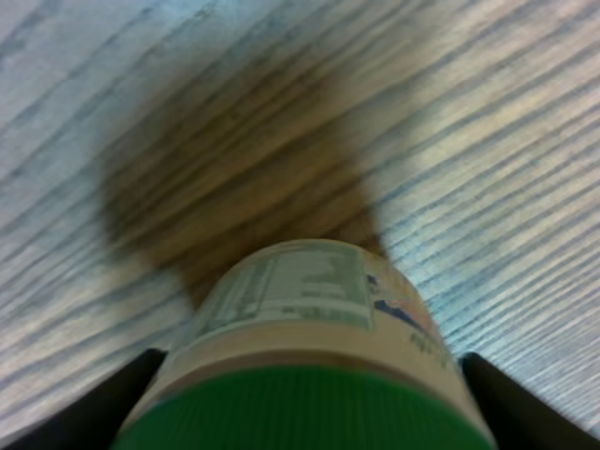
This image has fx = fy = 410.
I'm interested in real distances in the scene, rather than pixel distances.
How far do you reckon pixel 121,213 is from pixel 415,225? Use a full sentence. In the real scene, pixel 121,213 and pixel 415,225 are separated by 8.4 centimetres, point to point.
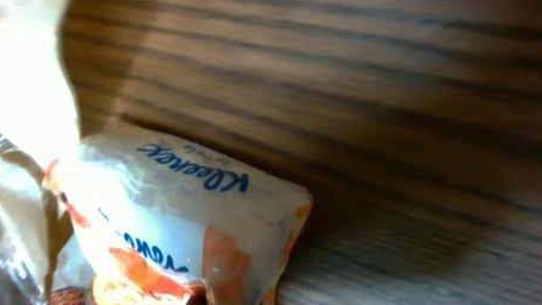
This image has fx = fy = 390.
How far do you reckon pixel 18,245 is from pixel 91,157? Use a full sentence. In the real scene, pixel 18,245 and pixel 91,157 are separated by 5.4 centimetres, point to point.
